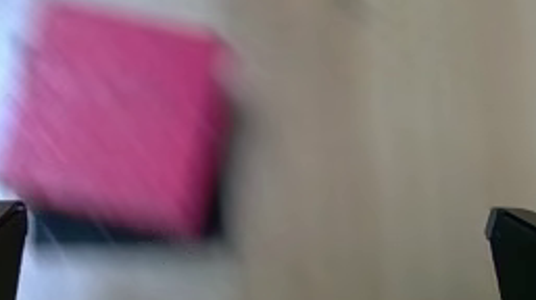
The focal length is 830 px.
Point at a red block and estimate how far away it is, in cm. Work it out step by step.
Pixel: (113, 136)
Edge pixels: (94, 218), (139, 16)
Size in pixels = √((139 − 94)² + (218 − 16)²) = 207 px
Physical size ≈ 4.1 cm
Distance from the camera = focal length × physical size ÷ size in pixels = 830 × 4.1 ÷ 207 = 16.4 cm
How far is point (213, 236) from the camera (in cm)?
20.0
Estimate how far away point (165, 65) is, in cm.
16.3
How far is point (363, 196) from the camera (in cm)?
20.2
